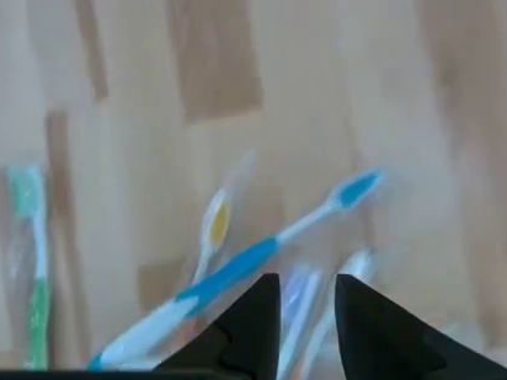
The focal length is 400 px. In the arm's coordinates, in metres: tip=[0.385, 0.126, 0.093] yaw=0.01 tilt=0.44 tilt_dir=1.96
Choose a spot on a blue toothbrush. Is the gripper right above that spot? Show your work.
Blue toothbrush: at (246, 262)
Going straight down, the gripper lands at: (324, 265)
Error right in the picture ~ -0.040 m
Error up in the picture ~ 0.002 m
Picture right, in the arm's axes = (cos(yaw), sin(yaw)) = (cos(0.01), sin(0.01)) = (1.000, 0.010)
Picture up, in the arm's axes = (-sin(yaw), cos(yaw)) = (-0.010, 1.000)
Move = error right * picture right + error up * picture up = -0.040 * (1.000, 0.010) + 0.002 * (-0.010, 1.000) = (-0.040, 0.002) m
Goal = tip + move = (0.385, 0.126) + (-0.040, 0.002) = (0.345, 0.128) m
Length of the move = sqrt((-0.040)**2 + 0.002**2) = 0.040 m
Lined up (within 0.02 m)? 0.040 >= 0.02, so no
